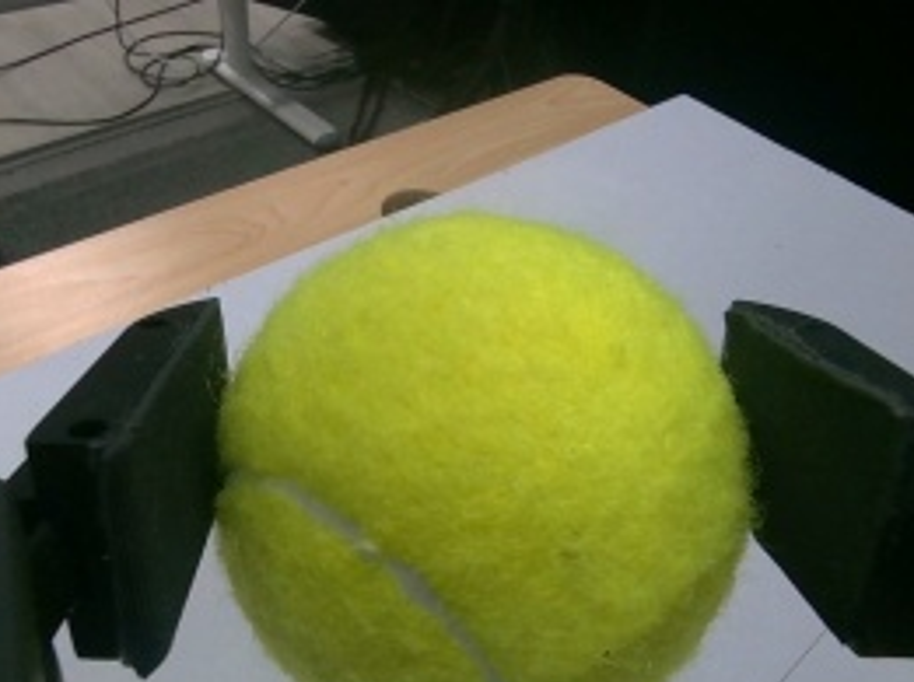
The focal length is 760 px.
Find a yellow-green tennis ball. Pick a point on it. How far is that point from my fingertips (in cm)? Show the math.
Where the fingertips would meet: at (457, 386), depth ≈ 10.8 cm
Yellow-green tennis ball: at (481, 501), depth ≈ 8.1 cm
Forward = object depth - fingertip depth = 8.1 - 10.8 = -2.7 cm
Right of the fingertips ≈ 0.1 cm
Down from the fingertips ≈ 1.3 cm
Straight-line distance = √(forward² + right² + down²) = √((-2.7)² + 0.1² + 1.3²) = 3.0 cm
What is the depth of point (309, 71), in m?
2.04
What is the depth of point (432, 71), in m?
1.92
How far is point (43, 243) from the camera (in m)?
1.47
